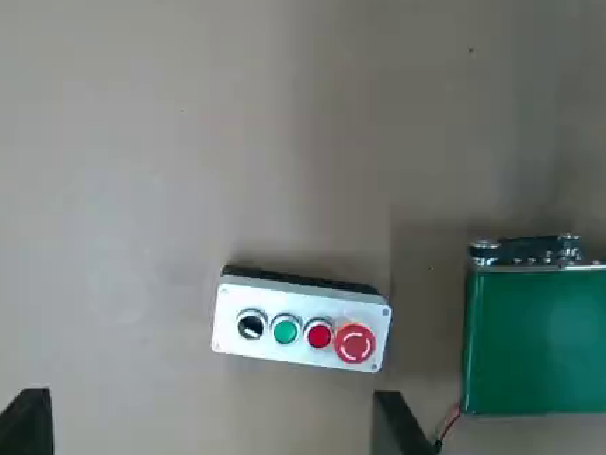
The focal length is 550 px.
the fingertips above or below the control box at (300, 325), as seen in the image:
Below
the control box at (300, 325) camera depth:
52.7 centimeters
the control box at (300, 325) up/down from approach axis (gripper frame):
Down by 9.5 centimeters
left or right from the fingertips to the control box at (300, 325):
Right
